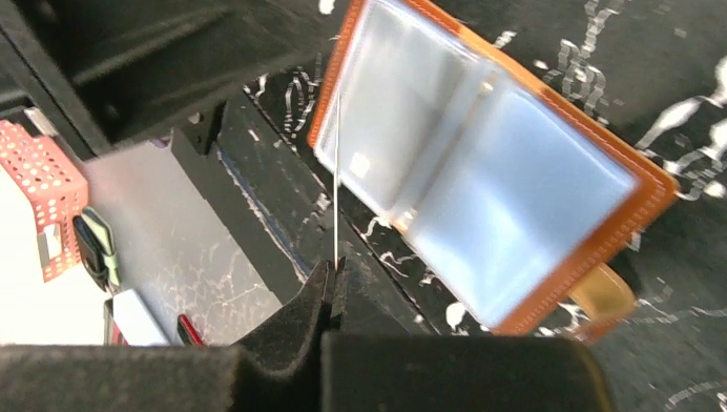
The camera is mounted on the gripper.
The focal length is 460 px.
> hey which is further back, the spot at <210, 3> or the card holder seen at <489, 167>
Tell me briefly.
The card holder seen at <489, 167> is the farther one.
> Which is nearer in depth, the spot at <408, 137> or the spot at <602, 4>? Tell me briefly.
The spot at <602, 4> is the nearer one.
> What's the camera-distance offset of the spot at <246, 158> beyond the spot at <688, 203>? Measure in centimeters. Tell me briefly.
The gap is 18.9 centimetres.
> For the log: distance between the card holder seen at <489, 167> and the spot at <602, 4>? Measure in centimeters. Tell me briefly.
I get 6.8 centimetres.
